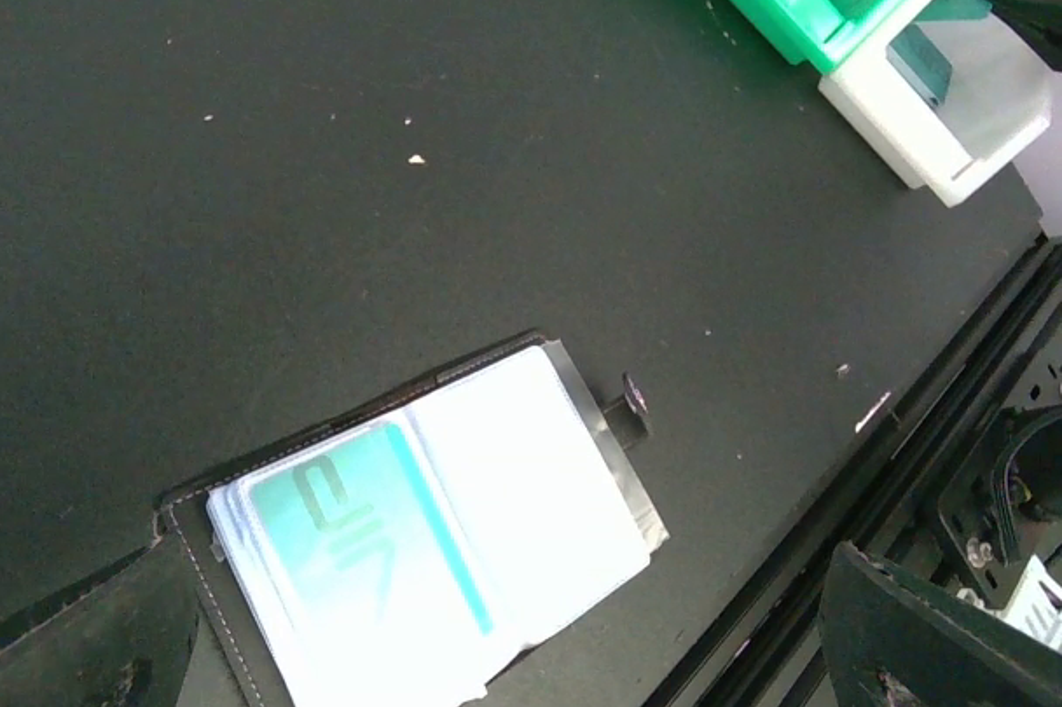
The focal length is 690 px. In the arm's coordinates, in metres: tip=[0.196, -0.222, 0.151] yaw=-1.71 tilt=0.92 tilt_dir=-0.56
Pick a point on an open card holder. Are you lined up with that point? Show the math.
Open card holder: pixel (418, 573)
Where the gripper would land if lowered vertically: (306, 597)
Error right in the image ≈ 0.036 m
Error up in the image ≈ 0.008 m
Image right, in the arm's axes = (cos(yaw), sin(yaw)) = (cos(-1.71), sin(-1.71)) = (-0.139, -0.990)
Image up, in the arm's axes = (-sin(yaw), cos(yaw)) = (0.990, -0.139)
Move = error right · image right + error up · image up = 0.036 · (-0.139, -0.990) + 0.008 · (0.990, -0.139) = (0.003, -0.037) m
New position = tip + move = (0.196, -0.222) + (0.003, -0.037) = (0.199, -0.259) m
Length of the move = √(0.003² + (-0.037)²) = 0.037 m
Lined up (within 0.02 m)? 0.037 ≥ 0.02, so no
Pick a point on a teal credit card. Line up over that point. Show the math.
Teal credit card: pixel (355, 528)
Where the gripper would land if lowered vertically: (306, 597)
Error right in the image ≈ 0.013 m
Error up in the image ≈ 0.021 m
Image right, in the arm's axes = (cos(yaw), sin(yaw)) = (cos(-1.71), sin(-1.71)) = (-0.139, -0.990)
Image up, in the arm's axes = (-sin(yaw), cos(yaw)) = (0.990, -0.139)
Move = error right · image right + error up · image up = 0.013 · (-0.139, -0.990) + 0.021 · (0.990, -0.139) = (0.019, -0.016) m
New position = tip + move = (0.196, -0.222) + (0.019, -0.016) = (0.215, -0.238) m
Length of the move = √(0.019² + (-0.016)²) = 0.025 m
Lined up before the move (within 0.02 m)? 0.025 ≥ 0.02, so no
